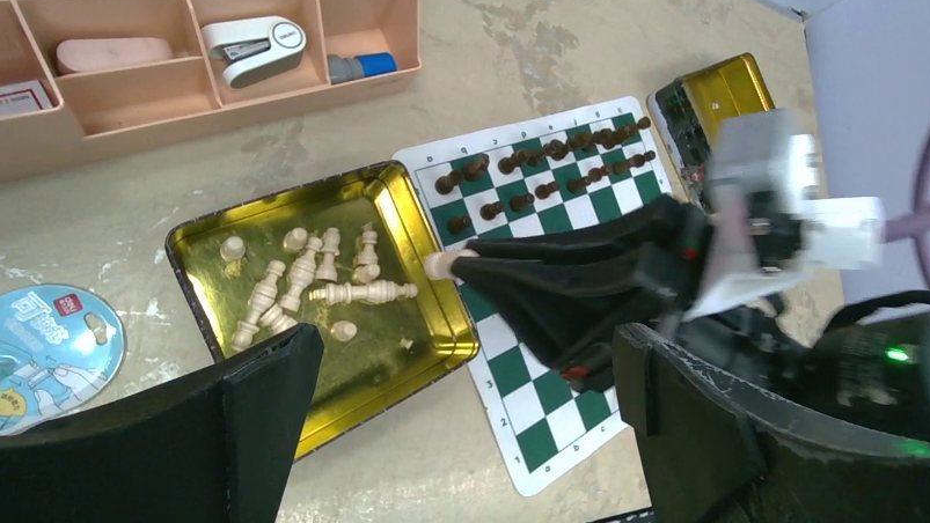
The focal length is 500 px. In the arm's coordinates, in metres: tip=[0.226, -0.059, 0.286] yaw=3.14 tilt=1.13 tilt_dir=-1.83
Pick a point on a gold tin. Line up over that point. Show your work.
Gold tin: at (373, 372)
Where the gripper would land: (315, 354)
Offset right in the picture ≈ 0.045 m
Offset up in the picture ≈ -0.013 m
Picture right, in the arm's axes = (cos(yaw), sin(yaw)) = (cos(3.14), sin(3.14)) = (-1.000, 0.002)
Picture up, in the arm's axes = (-sin(yaw), cos(yaw)) = (-0.002, -1.000)
Move = offset right × picture right + offset up × picture up = 0.045 × (-1.000, 0.002) + (-0.013) × (-0.002, -1.000) = (-0.045, 0.013) m
Target = tip + move = (0.226, -0.059) + (-0.045, 0.013) = (0.181, -0.046) m
Length of the move = √((-0.045)² + 0.013²) = 0.047 m
Lined up before moving (within 0.02 m)? 0.047 ≥ 0.02, so no
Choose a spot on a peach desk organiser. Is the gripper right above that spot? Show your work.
Peach desk organiser: at (131, 109)
Where the gripper would land: (315, 354)
Offset right in the picture ≈ -0.138 m
Offset up in the picture ≈ 0.162 m
Picture right, in the arm's axes = (cos(yaw), sin(yaw)) = (cos(3.14), sin(3.14)) = (-1.000, 0.002)
Picture up, in the arm's axes = (-sin(yaw), cos(yaw)) = (-0.002, -1.000)
Move = offset right × picture right + offset up × picture up = -0.138 × (-1.000, 0.002) + 0.162 × (-0.002, -1.000) = (0.138, -0.162) m
Target = tip + move = (0.226, -0.059) + (0.138, -0.162) = (0.364, -0.221) m
Length of the move = √(0.138² + (-0.162)²) = 0.213 m
Lined up (within 0.02 m)? 0.213 ≥ 0.02, so no
